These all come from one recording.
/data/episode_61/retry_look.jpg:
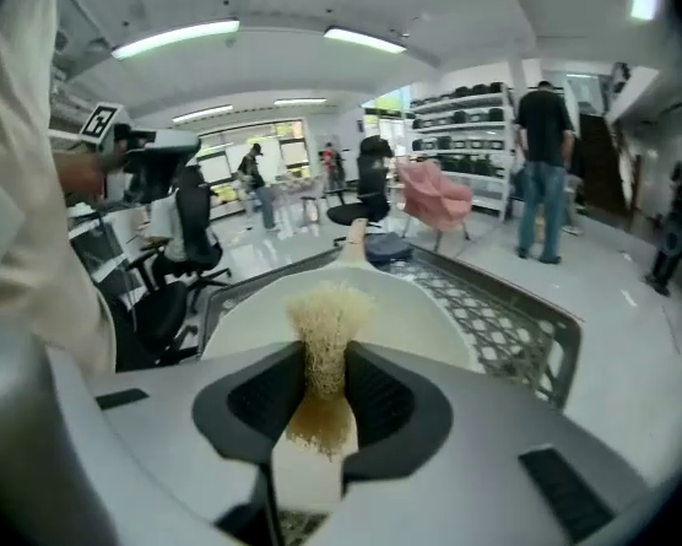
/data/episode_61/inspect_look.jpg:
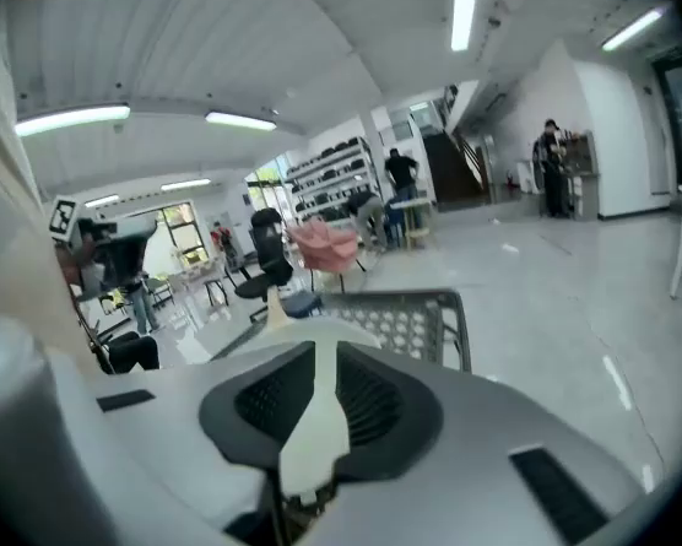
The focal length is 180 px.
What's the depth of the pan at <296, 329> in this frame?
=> 0.40 meters
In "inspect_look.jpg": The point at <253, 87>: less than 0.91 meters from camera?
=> no
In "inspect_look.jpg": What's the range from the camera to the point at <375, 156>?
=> 3.26 meters
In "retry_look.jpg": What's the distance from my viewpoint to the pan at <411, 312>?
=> 0.26 meters
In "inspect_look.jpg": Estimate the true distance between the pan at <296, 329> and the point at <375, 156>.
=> 3.85 meters
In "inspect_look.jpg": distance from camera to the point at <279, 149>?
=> 3.88 meters
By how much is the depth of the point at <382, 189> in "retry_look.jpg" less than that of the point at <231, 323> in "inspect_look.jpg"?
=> 0.55 meters
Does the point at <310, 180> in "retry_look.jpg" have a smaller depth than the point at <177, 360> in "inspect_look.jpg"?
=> no
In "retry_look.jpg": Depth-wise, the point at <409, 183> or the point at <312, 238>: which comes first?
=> the point at <409, 183>
